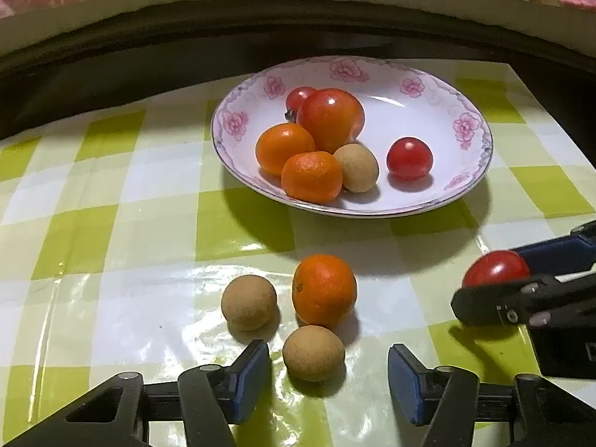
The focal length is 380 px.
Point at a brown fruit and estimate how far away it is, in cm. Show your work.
Pixel: (314, 353)
Endpoints: (282, 352), (345, 358)
Size in the image = sqrt((345 - 282)**2 + (358 - 352)**2) = 63 px
True size ~ 2.6 cm
Distance = focal length * true size / size in the image = 380 * 2.6 / 63 = 15.7 cm
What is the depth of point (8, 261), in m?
0.18
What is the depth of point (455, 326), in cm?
17.9
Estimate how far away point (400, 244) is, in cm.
20.8
